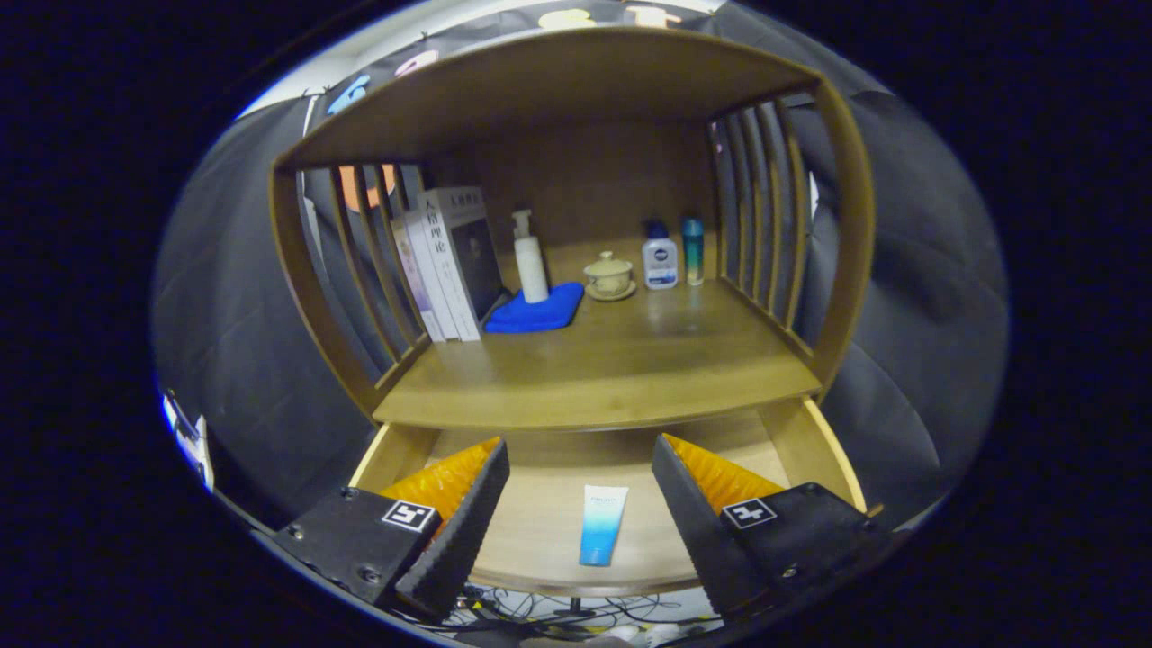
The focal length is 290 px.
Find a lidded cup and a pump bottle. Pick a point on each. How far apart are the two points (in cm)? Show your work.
Lidded cup: at (609, 275), depth ~ 45.6 cm
Pump bottle: at (529, 259), depth ~ 48.4 cm
Difference across the image ~ 14.1 cm
Depth difference = 48.4 - 45.6 = 2.8 cm
Total distance = sqrt(difference across the image**2 + depth difference**2) = sqrt(14.1**2 + 2.8**2) = 14.4 cm
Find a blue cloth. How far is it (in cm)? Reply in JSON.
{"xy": [537, 310], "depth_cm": 44.8}
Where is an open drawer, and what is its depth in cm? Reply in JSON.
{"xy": [814, 441], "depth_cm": 19.8}
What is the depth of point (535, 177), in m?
0.441
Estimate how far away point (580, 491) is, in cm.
29.0
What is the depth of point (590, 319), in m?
0.450
